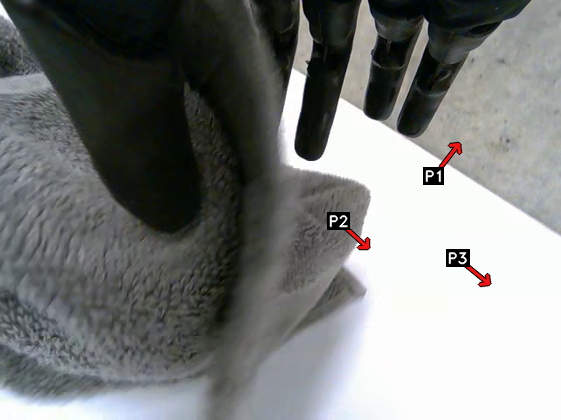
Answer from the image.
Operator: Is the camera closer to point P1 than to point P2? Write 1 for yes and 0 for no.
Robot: 0
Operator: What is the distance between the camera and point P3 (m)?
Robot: The camera is 0.353 metres from point P3.
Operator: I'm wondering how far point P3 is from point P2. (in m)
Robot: Best guess: 0.140 metres.
